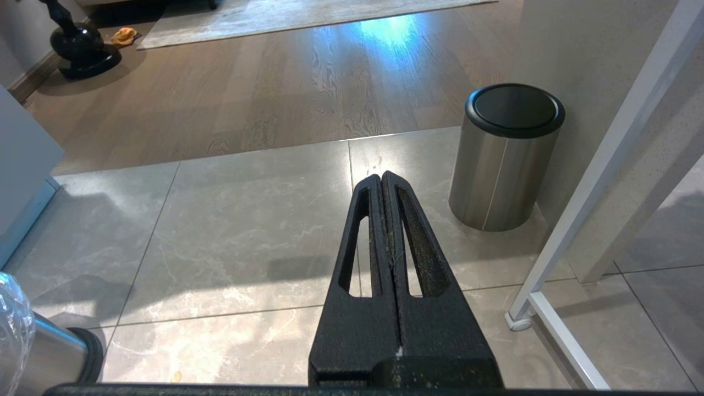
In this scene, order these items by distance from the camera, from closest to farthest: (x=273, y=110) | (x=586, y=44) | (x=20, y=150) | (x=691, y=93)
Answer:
(x=691, y=93) < (x=586, y=44) < (x=20, y=150) < (x=273, y=110)

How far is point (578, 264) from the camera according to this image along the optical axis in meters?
0.792

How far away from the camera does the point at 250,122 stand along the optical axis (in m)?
1.301

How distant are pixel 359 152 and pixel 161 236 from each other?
0.635m

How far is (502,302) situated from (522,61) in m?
0.637

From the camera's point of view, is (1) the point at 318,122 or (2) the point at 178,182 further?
(1) the point at 318,122

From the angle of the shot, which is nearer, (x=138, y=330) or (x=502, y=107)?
(x=502, y=107)

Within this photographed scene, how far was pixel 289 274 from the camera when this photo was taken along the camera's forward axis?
869mm

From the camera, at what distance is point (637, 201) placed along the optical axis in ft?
2.043

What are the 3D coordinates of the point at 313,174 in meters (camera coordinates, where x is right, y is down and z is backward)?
(-0.120, -0.088, -1.089)

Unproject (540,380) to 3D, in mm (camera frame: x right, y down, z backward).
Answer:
(356, 335, -658)

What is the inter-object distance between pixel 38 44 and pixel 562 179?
91.85 inches

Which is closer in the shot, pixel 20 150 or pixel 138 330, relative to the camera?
pixel 138 330

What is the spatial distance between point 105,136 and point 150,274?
747 mm

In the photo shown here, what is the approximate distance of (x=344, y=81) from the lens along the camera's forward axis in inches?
56.26

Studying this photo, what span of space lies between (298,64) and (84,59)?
102.9 cm

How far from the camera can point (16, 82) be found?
5.162ft

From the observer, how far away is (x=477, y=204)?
0.861m

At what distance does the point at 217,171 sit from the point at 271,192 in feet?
0.740

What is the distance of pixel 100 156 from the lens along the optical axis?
4.124 ft

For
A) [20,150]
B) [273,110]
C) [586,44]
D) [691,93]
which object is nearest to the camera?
[691,93]

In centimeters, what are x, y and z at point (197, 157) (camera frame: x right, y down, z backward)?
(-53.3, -15.7, -120.1)

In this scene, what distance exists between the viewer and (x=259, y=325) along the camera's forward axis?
0.791 m
